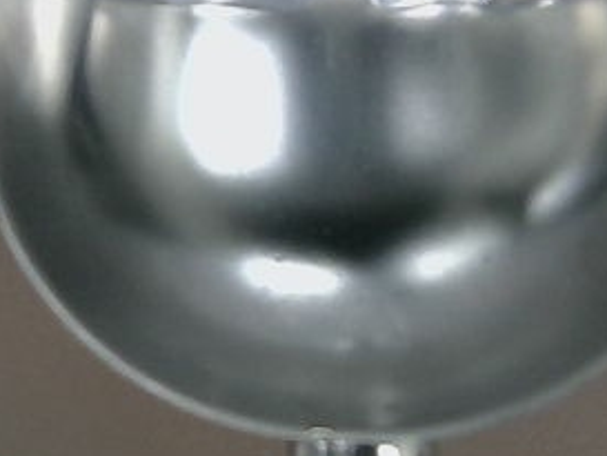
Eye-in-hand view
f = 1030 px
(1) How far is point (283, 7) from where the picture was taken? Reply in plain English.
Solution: About 14.3 cm from the camera.
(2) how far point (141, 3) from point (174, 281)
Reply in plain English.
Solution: Estimated: 4.0 cm.
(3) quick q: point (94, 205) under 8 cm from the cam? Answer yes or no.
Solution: No
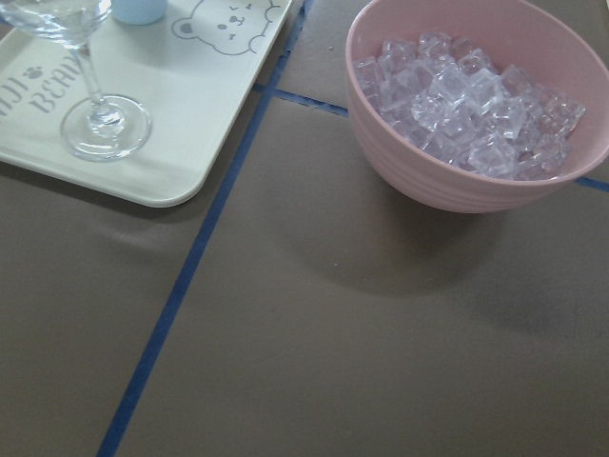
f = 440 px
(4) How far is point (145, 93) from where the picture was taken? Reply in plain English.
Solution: About 39.1 cm from the camera.
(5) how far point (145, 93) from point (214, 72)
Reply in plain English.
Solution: Estimated: 6.6 cm.
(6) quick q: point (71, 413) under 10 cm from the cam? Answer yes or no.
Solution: No
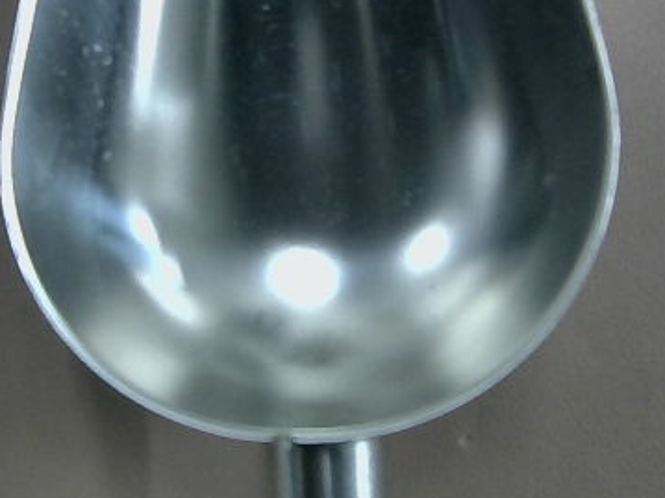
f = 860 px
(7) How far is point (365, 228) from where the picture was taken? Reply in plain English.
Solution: About 16.8 cm from the camera.
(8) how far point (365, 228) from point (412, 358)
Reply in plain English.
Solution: Estimated: 2.6 cm.
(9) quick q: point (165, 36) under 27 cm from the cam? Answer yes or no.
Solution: Yes
